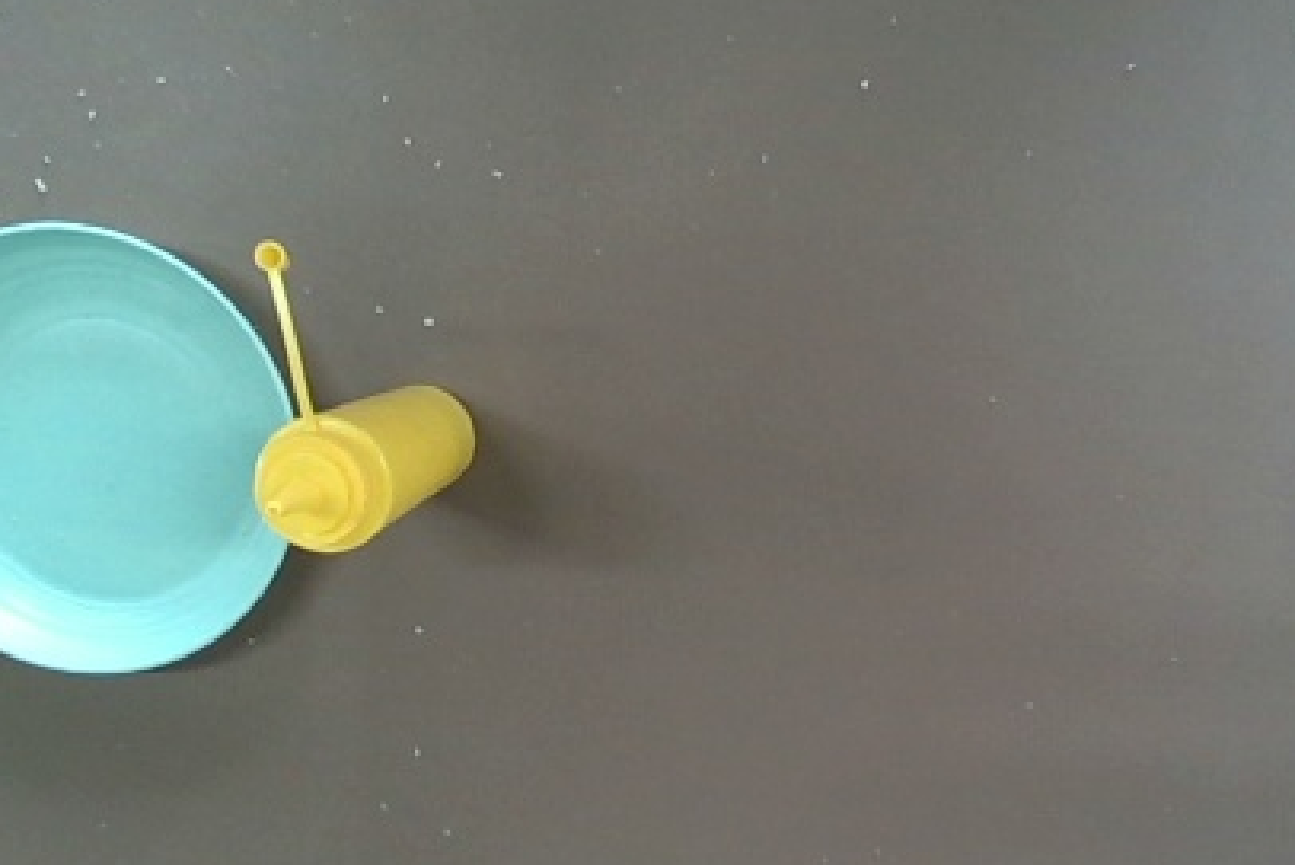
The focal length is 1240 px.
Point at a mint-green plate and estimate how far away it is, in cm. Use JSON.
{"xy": [65, 403], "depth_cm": 55.1}
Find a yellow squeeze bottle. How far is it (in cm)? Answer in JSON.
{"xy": [339, 473], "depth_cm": 40.6}
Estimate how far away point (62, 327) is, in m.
0.543
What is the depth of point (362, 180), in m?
0.534
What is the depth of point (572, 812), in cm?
59.1
